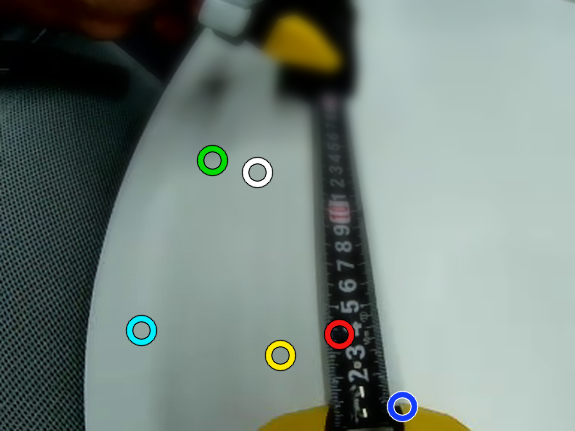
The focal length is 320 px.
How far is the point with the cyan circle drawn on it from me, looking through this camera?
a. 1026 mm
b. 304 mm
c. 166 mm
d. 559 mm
c
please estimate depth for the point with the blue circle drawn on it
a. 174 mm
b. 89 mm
b
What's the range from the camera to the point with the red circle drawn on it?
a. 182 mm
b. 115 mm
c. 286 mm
b
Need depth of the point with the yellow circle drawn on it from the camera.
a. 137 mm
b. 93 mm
a
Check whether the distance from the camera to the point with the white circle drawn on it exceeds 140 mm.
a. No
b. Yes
b
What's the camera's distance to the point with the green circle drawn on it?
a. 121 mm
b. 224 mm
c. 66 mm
b
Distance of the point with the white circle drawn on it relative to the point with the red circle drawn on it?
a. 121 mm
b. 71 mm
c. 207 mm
a
